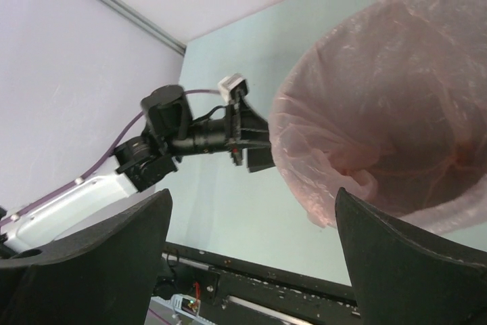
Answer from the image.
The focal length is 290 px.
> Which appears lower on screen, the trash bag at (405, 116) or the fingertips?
the fingertips
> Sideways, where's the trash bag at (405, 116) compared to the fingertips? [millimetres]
right 219 millimetres
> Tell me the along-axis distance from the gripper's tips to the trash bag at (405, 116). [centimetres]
23.4 centimetres
